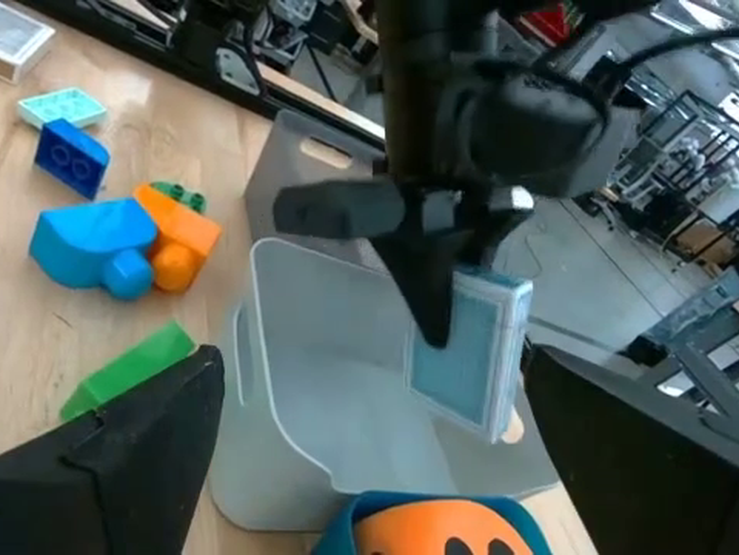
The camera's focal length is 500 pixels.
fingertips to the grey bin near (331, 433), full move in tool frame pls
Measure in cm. 0.8 centimeters to the left, 14.3 centimeters down and 16.3 centimeters forward
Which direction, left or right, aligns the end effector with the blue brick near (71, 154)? Left
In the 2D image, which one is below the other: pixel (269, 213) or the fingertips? The fingertips
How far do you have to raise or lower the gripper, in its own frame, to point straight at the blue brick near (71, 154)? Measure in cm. 1.8 centimeters up
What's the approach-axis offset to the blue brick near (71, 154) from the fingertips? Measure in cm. About 24.7 centimeters
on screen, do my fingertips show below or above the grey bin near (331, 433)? Above
